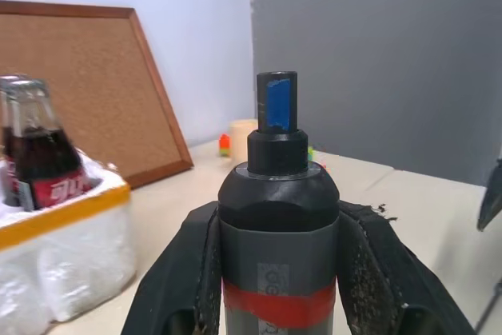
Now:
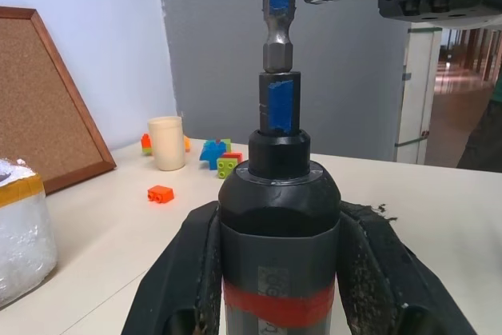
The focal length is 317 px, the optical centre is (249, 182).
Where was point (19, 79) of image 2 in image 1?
[114, 76]
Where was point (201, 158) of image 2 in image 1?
hidden
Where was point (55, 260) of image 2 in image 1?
[134, 269]
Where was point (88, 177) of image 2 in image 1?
[167, 175]
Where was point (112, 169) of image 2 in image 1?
[189, 168]
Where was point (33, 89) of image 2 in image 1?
[125, 87]
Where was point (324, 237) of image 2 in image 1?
on the gripper
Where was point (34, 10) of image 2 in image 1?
[133, 9]
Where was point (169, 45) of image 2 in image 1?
[254, 43]
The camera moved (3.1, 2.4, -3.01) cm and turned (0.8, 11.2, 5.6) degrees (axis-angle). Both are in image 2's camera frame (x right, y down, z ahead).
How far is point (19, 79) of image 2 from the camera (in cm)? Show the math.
Same point in image 1: (114, 76)
Lens distortion: small
Corrected for the turn = (114, 76) rotated by (-0.8, -11.2, -5.6) degrees = (23, 87)
Parallax in y = 87 - 79 = 8 px, too small to triangulate
Depth by eye: about 49.9 cm
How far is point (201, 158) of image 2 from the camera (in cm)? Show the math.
Same point in image 1: hidden, so can't triangulate
Depth by eye: about 55.9 cm
